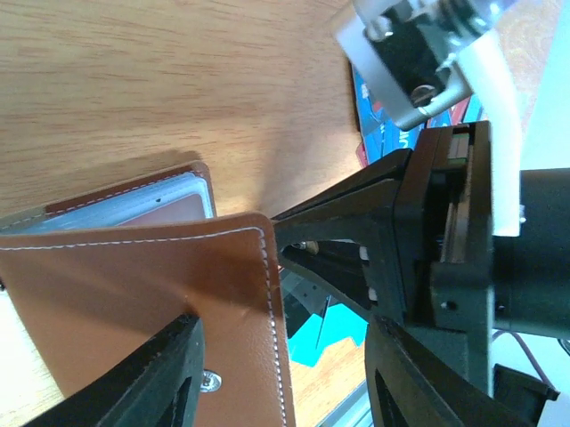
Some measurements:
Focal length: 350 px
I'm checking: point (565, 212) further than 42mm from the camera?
Yep
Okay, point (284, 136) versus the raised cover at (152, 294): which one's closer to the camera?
The raised cover at (152, 294)
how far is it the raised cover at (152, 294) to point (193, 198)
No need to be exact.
5cm
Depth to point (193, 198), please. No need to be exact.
14cm
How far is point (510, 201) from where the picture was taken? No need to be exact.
9cm
